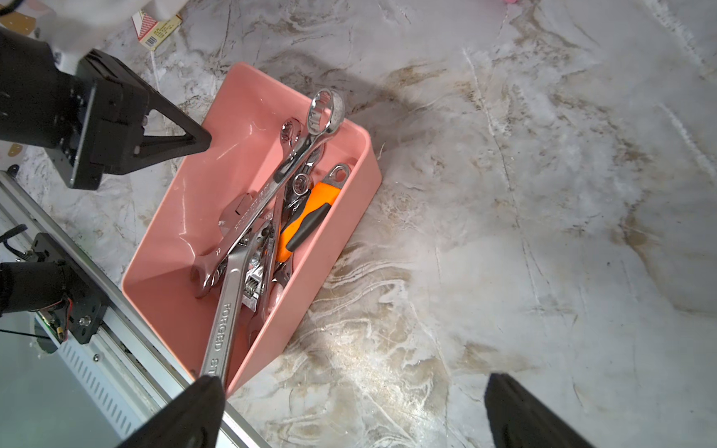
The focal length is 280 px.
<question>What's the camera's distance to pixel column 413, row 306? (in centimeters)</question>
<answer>Roughly 26.0 cm from the viewpoint.</answer>
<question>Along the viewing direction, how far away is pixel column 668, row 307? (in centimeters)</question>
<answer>Somewhere near 20.4 cm.</answer>
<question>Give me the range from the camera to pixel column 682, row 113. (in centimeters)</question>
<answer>21.5 cm from the camera.</answer>
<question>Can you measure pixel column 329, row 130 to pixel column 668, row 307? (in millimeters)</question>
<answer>It comes to 276 mm.</answer>
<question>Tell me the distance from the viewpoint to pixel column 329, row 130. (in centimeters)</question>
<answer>The depth is 21.2 cm.</answer>
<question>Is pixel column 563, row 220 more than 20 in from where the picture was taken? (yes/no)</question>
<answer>No</answer>
